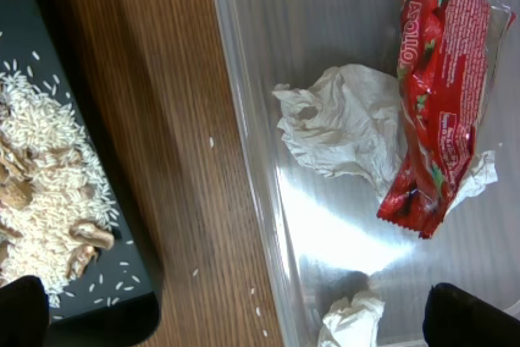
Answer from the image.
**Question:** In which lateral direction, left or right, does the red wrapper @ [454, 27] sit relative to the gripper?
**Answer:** Right.

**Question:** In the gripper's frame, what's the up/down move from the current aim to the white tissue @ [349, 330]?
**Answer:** Down by 12.6 cm.

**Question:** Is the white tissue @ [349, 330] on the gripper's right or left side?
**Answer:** Right.

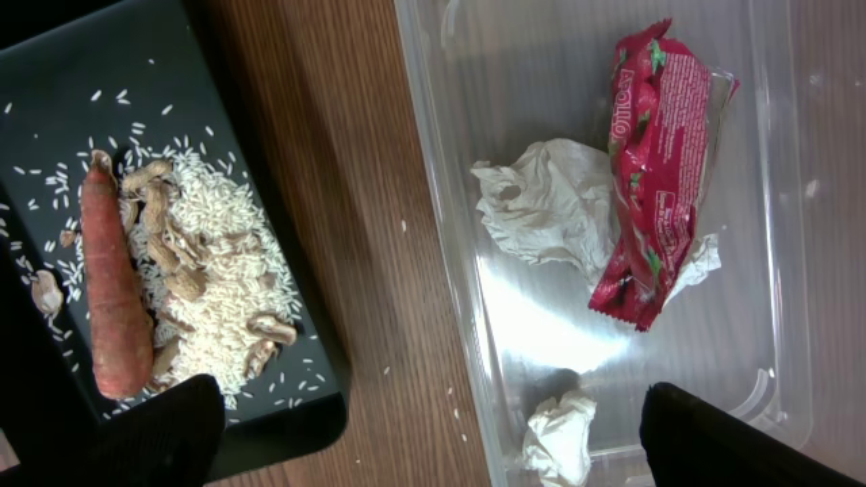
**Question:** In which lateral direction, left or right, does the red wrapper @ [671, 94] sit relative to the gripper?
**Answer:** Right.

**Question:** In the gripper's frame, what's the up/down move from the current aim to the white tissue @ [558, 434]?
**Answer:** Down by 12.6 cm.

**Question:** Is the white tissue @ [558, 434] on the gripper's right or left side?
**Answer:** Right.

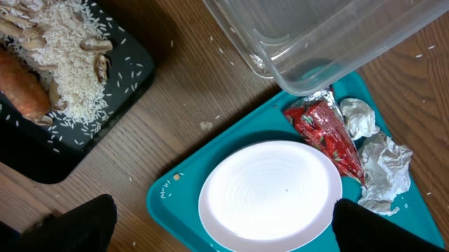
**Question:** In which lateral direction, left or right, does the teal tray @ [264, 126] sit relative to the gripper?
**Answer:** Right.

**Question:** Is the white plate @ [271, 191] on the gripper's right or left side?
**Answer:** Right.

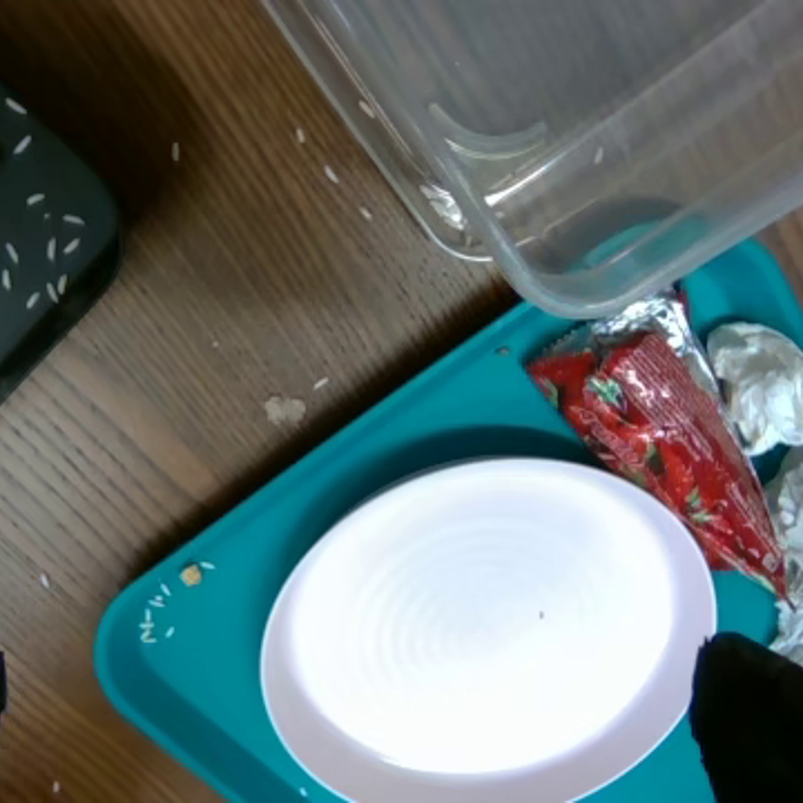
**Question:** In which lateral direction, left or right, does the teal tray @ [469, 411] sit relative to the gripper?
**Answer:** Right.

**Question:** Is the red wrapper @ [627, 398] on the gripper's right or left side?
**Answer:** Right.

